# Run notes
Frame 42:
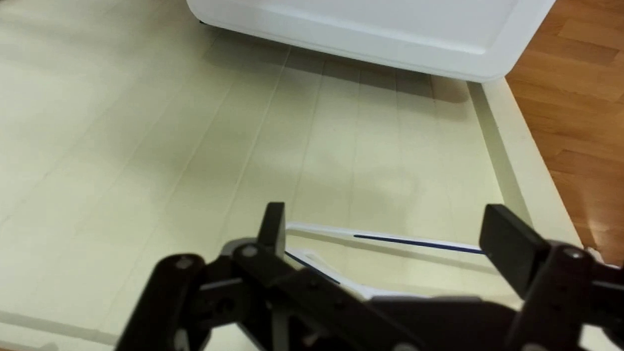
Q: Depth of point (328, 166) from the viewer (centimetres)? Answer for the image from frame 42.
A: 60.8 centimetres.
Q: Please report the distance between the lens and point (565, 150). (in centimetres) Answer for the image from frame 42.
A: 155.7 centimetres.
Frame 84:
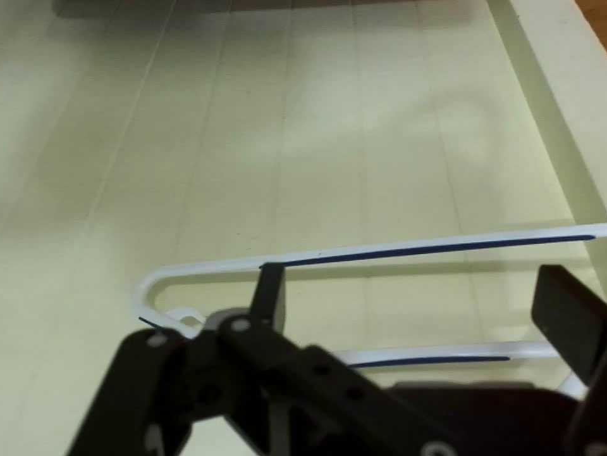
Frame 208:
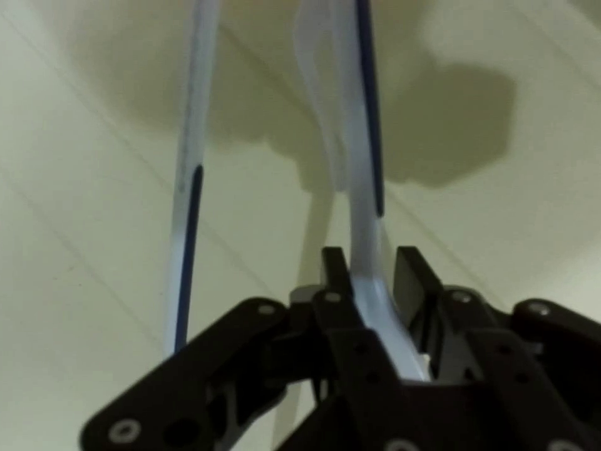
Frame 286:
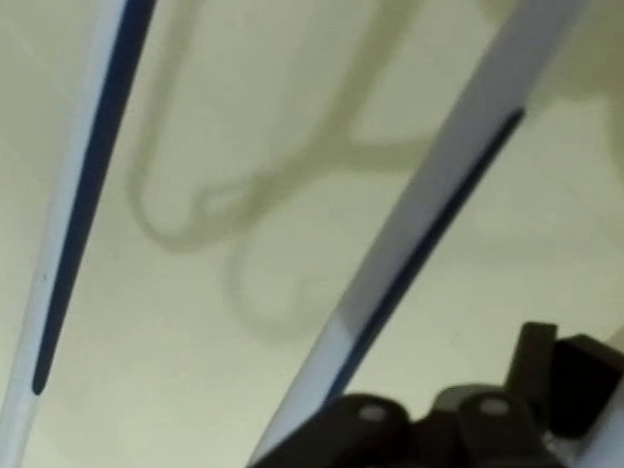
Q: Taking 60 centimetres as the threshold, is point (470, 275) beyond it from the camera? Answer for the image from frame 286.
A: No.
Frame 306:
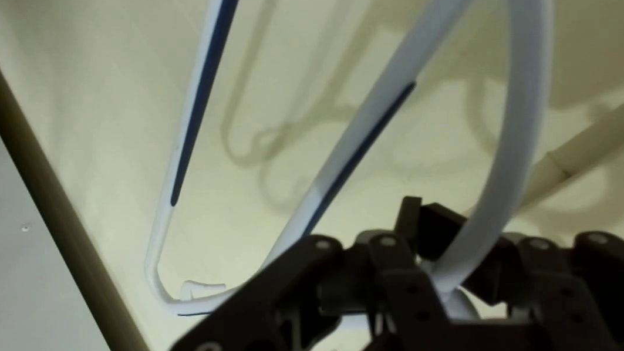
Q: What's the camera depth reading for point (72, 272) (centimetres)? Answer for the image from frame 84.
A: 40.1 centimetres.
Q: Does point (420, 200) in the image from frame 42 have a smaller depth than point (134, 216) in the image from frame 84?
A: No.
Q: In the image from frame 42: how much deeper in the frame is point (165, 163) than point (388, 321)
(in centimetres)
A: 47.6 centimetres.
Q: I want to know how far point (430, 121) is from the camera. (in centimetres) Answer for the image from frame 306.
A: 25.4 centimetres.
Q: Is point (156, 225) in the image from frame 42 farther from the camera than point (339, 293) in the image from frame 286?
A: Yes.
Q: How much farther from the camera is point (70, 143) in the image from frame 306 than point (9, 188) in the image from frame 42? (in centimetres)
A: 29.5 centimetres.
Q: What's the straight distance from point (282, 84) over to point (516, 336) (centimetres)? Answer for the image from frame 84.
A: 36.5 centimetres.
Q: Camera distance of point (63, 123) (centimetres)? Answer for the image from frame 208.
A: 25.9 centimetres.
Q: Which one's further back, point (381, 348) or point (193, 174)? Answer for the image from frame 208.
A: Point (193, 174).
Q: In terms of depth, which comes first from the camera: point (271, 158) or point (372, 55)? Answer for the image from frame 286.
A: Point (372, 55).
